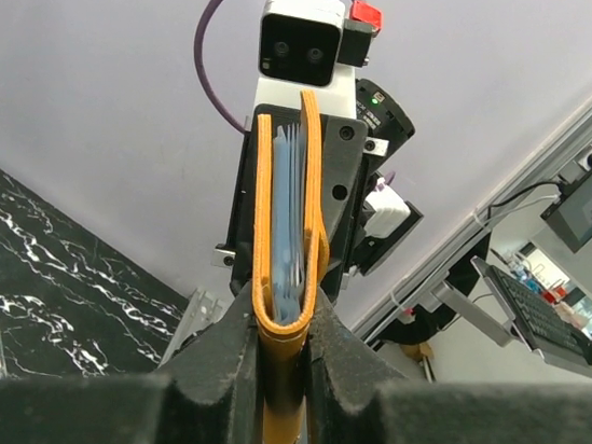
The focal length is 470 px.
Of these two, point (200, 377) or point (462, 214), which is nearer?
point (200, 377)

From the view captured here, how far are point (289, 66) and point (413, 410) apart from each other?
0.25m

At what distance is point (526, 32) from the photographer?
71.5cm

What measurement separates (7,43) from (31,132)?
0.472 ft

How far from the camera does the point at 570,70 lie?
0.73 meters

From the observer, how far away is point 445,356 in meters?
3.48

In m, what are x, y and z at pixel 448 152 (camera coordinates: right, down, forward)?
(0.255, -0.116, 0.784)

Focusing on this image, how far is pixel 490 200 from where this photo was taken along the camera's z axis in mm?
793

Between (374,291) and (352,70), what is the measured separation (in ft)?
2.14

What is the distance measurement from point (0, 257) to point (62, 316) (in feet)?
0.40

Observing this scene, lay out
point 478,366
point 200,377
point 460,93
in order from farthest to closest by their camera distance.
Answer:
point 478,366, point 460,93, point 200,377

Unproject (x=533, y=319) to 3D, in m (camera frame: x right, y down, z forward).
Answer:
(0.367, 0.151, 0.716)

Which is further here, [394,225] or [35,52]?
[35,52]

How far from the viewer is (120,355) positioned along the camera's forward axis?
25.88 inches

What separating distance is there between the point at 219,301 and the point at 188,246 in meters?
0.13

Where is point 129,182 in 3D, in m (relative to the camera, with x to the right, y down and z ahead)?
(-0.295, -0.070, 0.825)

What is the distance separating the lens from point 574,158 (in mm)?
753

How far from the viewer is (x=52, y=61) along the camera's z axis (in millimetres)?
760

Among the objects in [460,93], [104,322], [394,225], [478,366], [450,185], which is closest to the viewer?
[394,225]

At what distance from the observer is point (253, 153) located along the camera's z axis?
0.823 ft

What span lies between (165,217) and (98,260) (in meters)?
0.14

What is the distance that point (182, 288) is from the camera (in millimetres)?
881
